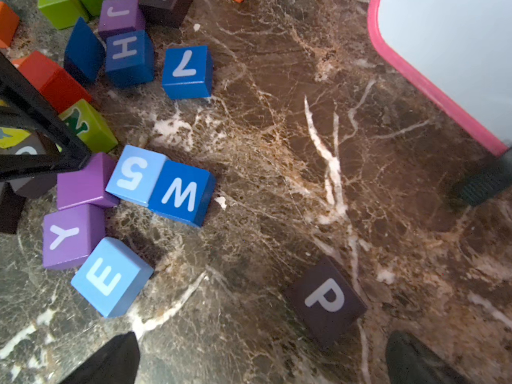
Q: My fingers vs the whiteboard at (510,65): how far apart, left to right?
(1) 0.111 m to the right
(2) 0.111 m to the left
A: 1
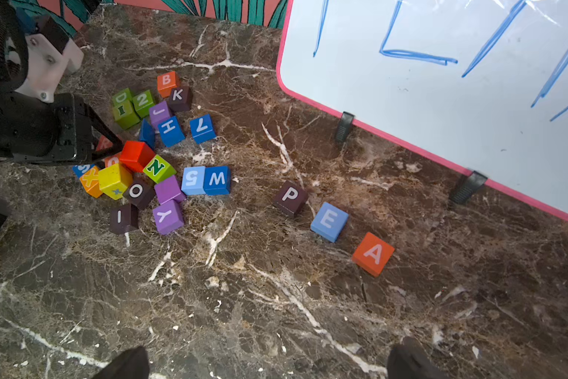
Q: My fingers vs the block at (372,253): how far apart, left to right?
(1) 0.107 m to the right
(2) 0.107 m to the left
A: 1
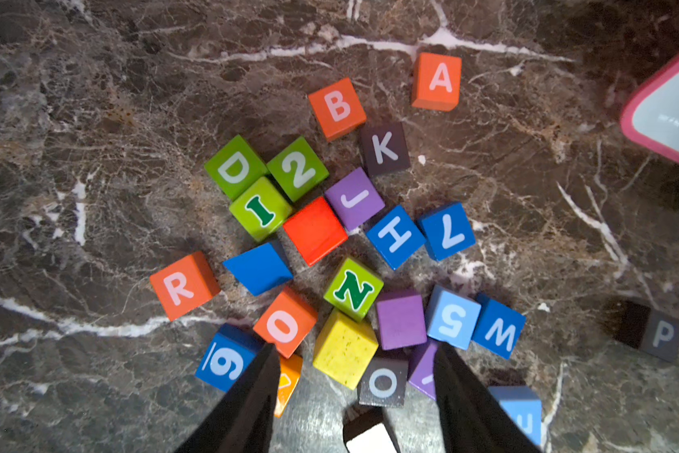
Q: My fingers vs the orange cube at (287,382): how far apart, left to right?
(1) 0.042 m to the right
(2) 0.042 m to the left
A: 2
